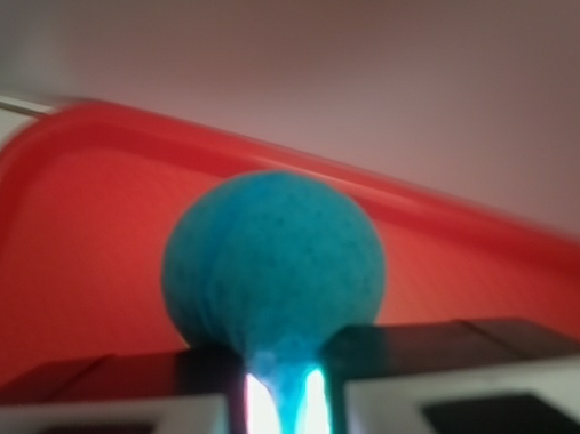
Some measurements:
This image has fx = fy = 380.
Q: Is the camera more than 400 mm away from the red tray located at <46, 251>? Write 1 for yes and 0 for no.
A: 0
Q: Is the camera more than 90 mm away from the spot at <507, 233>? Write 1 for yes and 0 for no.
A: 1
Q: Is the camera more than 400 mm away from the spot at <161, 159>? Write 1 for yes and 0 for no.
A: 0
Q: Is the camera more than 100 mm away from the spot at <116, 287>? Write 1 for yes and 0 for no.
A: 1
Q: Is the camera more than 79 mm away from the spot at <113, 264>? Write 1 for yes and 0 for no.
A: 1
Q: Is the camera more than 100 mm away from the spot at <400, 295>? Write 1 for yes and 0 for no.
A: 1
